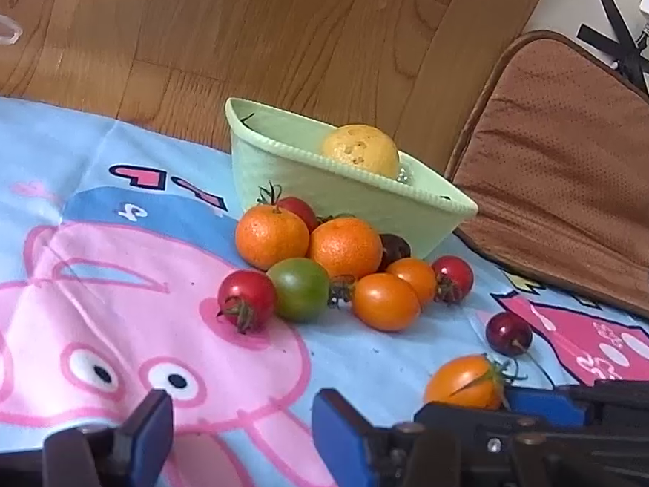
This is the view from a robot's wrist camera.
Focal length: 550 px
What sign is the brown cushion at 581,177's horizontal offset from centre if leftward counts as positive, positive or negative? negative
Does the lemon at 363,146 miss out on being the more distant of it and the green tomato at 301,280 from the lens? no
